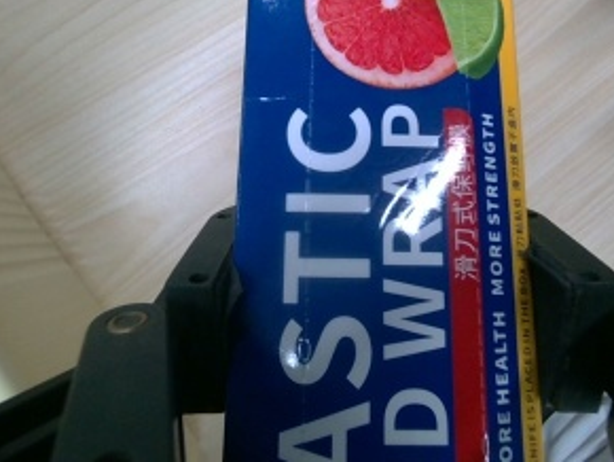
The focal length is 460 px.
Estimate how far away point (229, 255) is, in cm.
8.2
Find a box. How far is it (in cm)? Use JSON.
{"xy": [384, 371], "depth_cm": 7.8}
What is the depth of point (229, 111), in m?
0.293
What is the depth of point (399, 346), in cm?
7.9
